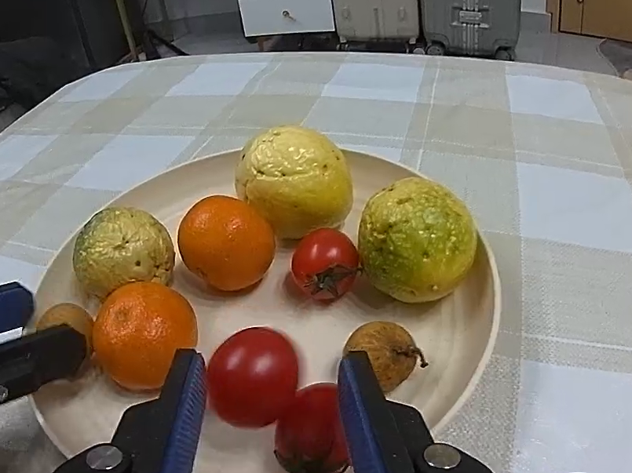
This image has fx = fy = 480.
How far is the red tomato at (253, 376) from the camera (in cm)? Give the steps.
Actual size ≈ 3.1 cm
Edge pixels: (253, 327), (253, 427)
Size in the image = 427 - 327 = 100 px
Distance = focal length · actual size / size in the image = 480 · 3.1 / 100 = 14.9 cm
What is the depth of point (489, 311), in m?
0.16
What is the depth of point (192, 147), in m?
0.34
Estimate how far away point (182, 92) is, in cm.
42.0
